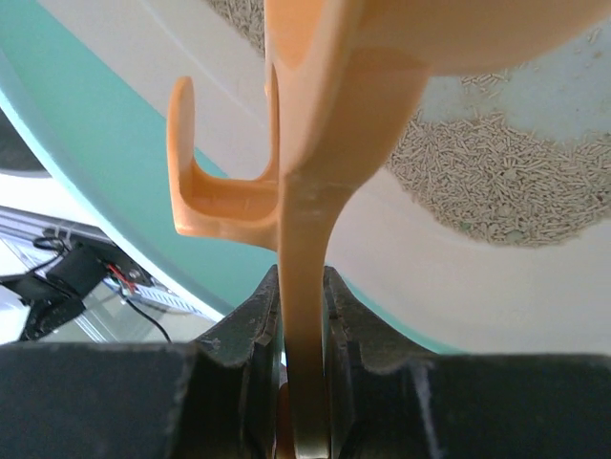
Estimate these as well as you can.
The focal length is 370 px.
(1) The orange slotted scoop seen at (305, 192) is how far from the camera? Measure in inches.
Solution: 3.1
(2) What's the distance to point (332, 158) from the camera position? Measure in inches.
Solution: 2.8
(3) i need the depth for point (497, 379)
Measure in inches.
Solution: 1.3
